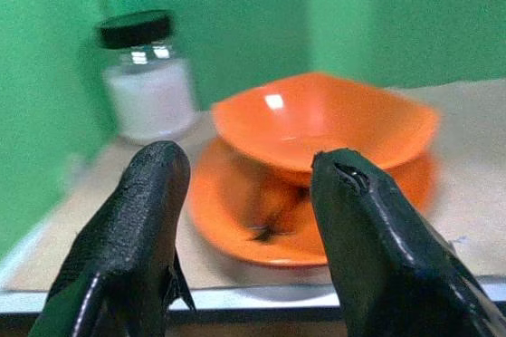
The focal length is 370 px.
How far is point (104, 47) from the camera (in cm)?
44.1
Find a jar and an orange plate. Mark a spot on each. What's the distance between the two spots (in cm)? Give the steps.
Jar: pixel (148, 81), depth ≈ 44.7 cm
Orange plate: pixel (290, 119), depth ≈ 41.5 cm
Difference in the image plane ≈ 17.1 cm
Depth difference = 44.7 − 41.5 = 3.2 cm
Straight-line distance = √(difference in the image plane² + depth difference²) = √(17.1² + 3.2²) = 17.4 cm
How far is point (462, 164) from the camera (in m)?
0.351
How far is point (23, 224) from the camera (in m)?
0.349
